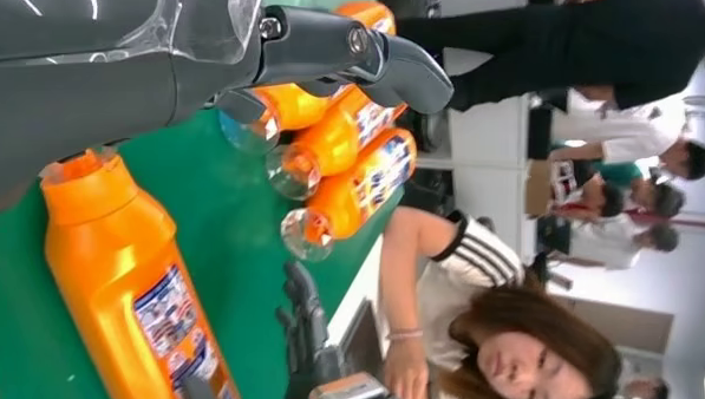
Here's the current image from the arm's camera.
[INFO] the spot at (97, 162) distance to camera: 286 mm
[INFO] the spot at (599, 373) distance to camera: 930 mm
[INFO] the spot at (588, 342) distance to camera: 939 mm
